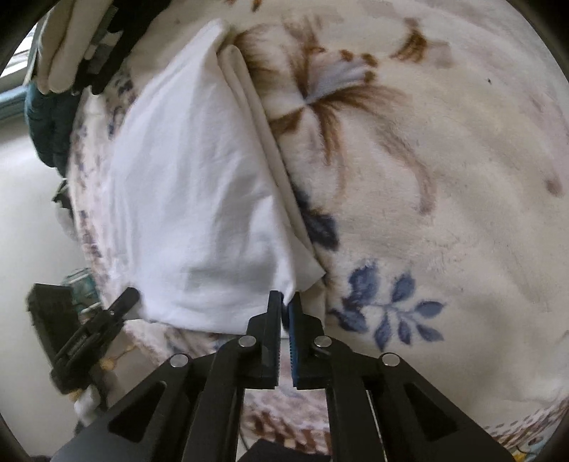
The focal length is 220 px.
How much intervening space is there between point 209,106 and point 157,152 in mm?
61

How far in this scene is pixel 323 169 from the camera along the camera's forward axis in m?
0.109

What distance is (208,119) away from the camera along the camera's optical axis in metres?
0.105

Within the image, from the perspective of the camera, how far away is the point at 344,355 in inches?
2.72

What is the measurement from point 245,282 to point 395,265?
0.092 meters

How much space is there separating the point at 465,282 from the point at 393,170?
0.068 metres

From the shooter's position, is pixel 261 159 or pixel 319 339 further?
pixel 261 159

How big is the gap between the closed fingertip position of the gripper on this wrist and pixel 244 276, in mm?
30

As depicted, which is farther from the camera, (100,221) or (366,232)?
(100,221)

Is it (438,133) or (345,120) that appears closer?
(438,133)

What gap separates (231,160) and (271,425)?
1.043ft

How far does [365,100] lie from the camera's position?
0.280ft

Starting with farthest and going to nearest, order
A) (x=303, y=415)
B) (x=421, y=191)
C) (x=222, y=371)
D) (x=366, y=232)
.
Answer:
(x=303, y=415), (x=366, y=232), (x=421, y=191), (x=222, y=371)

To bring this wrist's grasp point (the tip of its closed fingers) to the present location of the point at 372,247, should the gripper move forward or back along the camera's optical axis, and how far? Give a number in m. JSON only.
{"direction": "back", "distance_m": 0.022}

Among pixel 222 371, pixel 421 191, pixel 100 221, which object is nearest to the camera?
pixel 222 371

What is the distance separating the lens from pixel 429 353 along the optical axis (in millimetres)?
98

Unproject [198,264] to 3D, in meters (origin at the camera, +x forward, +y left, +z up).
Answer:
(0.146, 0.059, -0.017)

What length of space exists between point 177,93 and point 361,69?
113mm

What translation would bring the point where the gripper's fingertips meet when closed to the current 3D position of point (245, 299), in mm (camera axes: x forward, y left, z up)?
(15, 26, -4)

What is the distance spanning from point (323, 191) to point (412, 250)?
0.184 feet

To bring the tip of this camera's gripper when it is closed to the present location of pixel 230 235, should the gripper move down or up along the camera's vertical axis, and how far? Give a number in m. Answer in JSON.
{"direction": "up", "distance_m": 0.039}

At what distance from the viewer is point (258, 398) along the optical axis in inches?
8.21

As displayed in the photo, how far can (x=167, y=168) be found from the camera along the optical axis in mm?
133

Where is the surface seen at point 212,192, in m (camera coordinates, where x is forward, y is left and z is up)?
(0.121, 0.041, 0.028)

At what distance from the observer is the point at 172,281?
172mm

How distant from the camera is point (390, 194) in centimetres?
9.5

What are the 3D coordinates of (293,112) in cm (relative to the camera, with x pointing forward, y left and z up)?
(10.6, -0.6, 7.1)
